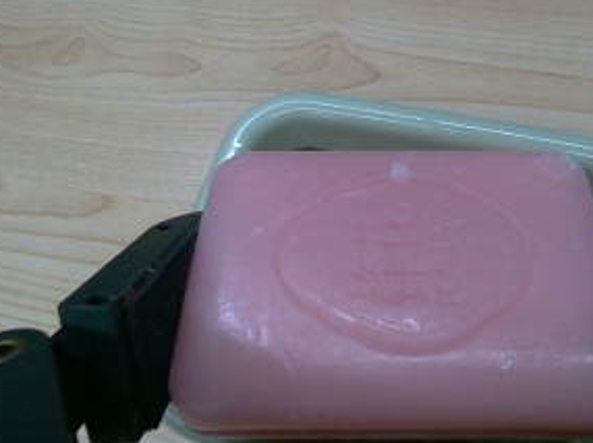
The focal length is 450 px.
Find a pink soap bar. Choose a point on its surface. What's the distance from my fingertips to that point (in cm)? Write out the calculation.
Where the fingertips would meet: pixel (393, 253), depth ≈ 11.2 cm
Pink soap bar: pixel (405, 309), depth ≈ 7.2 cm
Forward = object depth - fingertip depth = 7.2 - 11.2 = -4.0 cm
Right of the fingertips ≈ -0.1 cm
Down from the fingertips ≈ 0.6 cm
Straight-line distance = sqrt(forward^2 + right^2 + down^2) = sqrt((-4.0)^2 + (-0.1)^2 + 0.6^2) = 4.0 cm
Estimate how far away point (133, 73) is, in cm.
16.9
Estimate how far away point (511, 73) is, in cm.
14.7
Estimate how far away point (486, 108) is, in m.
0.144
